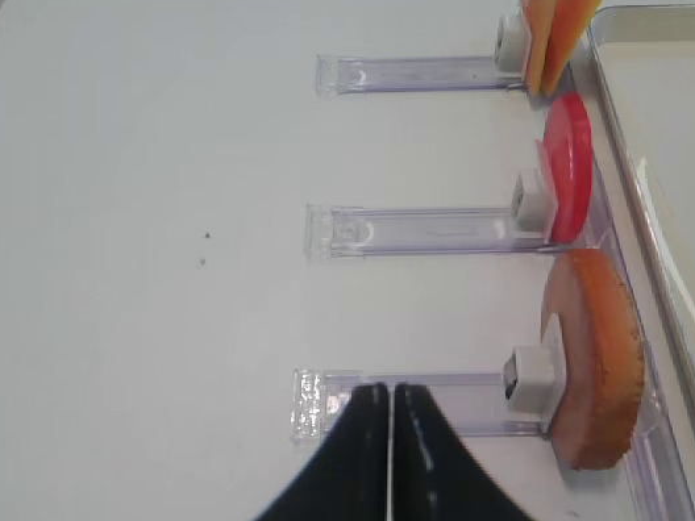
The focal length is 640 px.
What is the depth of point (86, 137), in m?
0.422
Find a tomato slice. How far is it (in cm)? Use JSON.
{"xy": [566, 140], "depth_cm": 33.1}
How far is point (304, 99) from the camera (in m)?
0.443
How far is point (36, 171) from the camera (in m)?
0.404
